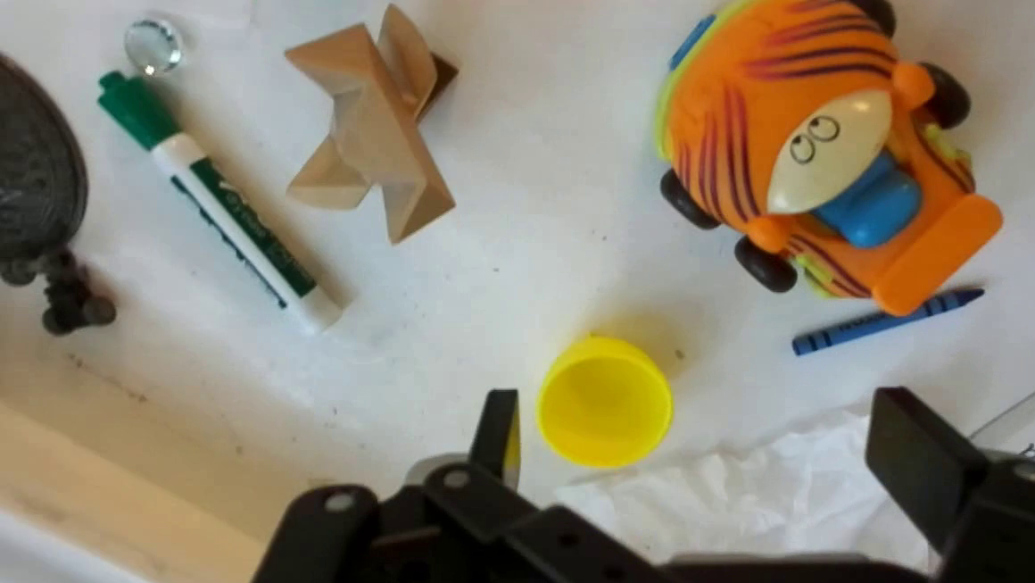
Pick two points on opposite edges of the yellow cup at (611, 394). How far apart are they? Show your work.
True size: about 6.0 cm
Endpoints: (576, 465), (635, 346)
Size in pixels = sqrt((635 - 576)^2 + (465 - 346)^2) = 133 px
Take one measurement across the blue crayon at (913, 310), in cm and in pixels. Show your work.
True size: about 8.7 cm
Endpoints: (792, 347), (983, 290)
Size in pixels = sqrt((983 - 792)^2 + (347 - 290)^2) = 199 px
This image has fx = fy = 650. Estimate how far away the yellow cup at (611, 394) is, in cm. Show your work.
Distance = focal length * true size / size in pixels = 650 * 6.0 / 133 = 29.3 cm
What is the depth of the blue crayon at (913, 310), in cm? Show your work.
Distance = focal length * true size / size in pixels = 650 * 8.7 / 199 = 28.4 cm
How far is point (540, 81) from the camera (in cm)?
25.6
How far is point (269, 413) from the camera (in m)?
0.320
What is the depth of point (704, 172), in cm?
22.1
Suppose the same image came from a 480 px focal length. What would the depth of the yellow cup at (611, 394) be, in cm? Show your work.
Distance = focal length * true size / size in pixels = 480 * 6.0 / 133 = 21.7 cm
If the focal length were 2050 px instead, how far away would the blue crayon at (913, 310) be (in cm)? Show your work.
Distance = focal length * true size / size in pixels = 2050 * 8.7 / 199 = 89.6 cm
